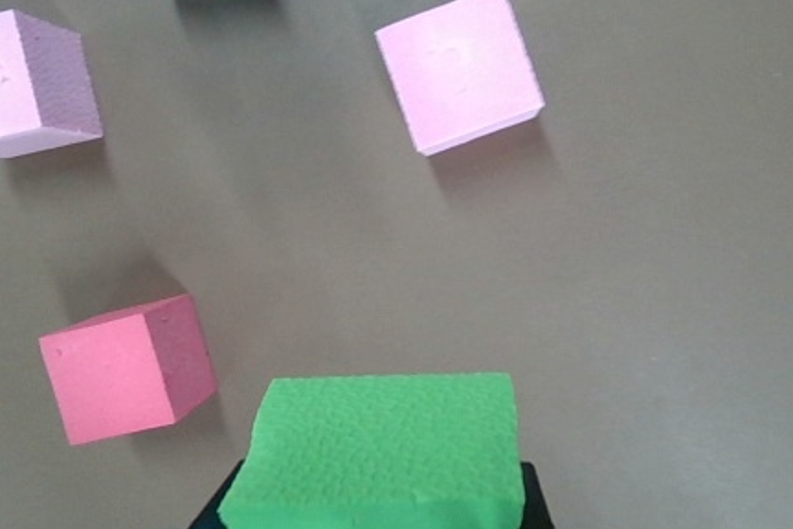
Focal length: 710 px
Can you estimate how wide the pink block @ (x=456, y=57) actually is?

Maybe 6.2 cm.

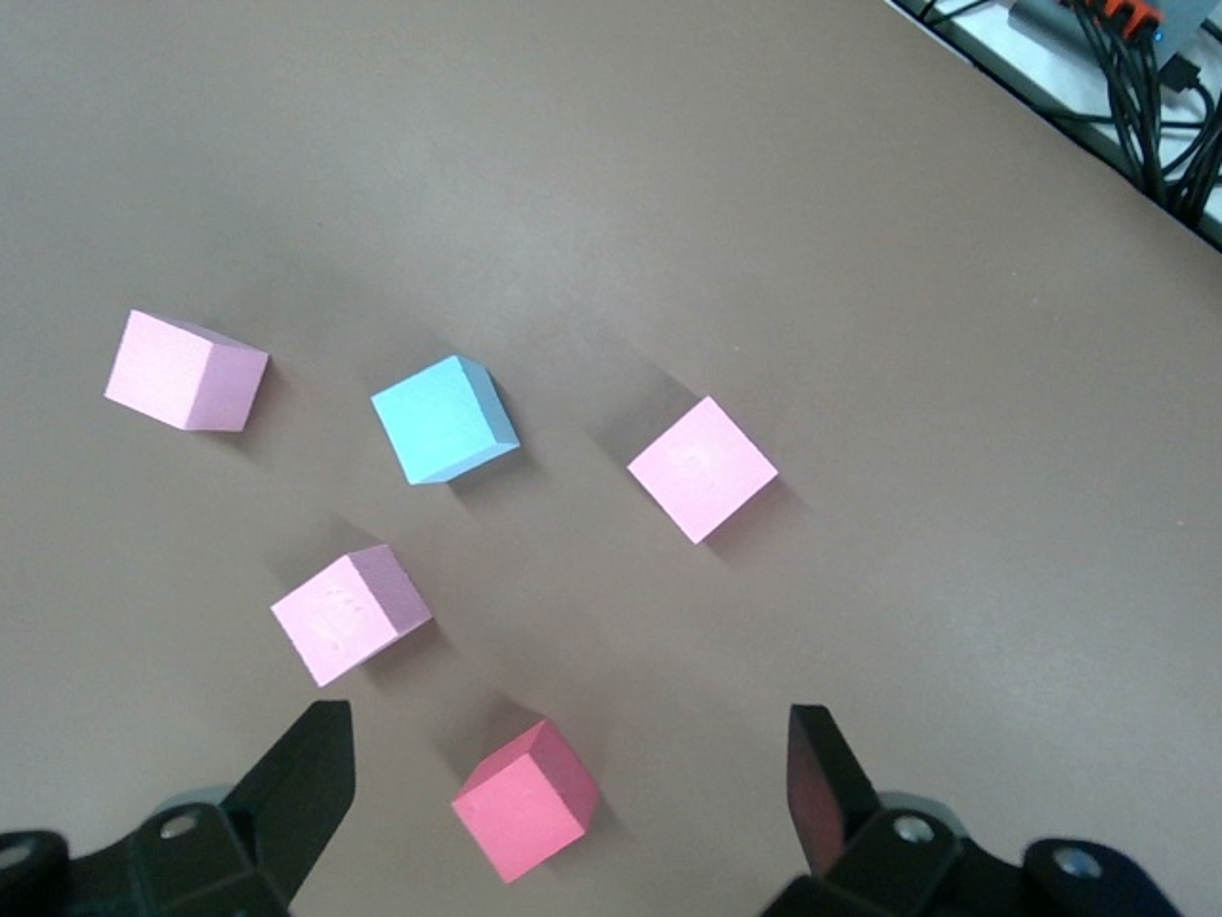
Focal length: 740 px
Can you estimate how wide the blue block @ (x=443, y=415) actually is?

Maybe 7.2 cm.

